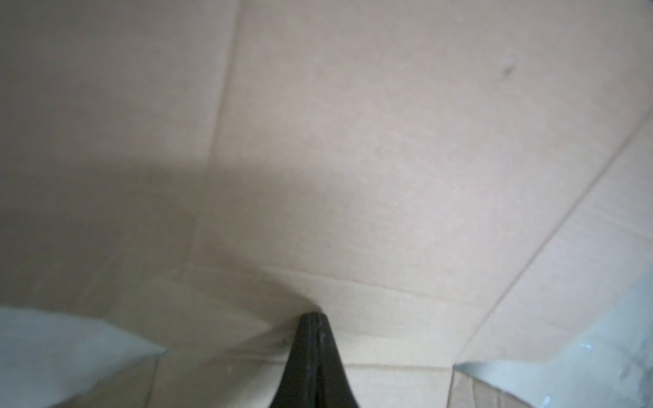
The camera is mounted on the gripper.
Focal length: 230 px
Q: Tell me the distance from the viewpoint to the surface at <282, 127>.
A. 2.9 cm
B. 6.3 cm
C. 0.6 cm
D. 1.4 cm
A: B
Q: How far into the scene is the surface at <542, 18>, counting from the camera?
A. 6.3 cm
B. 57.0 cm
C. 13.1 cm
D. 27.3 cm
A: A
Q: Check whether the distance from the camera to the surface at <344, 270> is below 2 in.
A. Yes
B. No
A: B
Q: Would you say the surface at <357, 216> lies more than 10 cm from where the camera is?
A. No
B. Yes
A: A
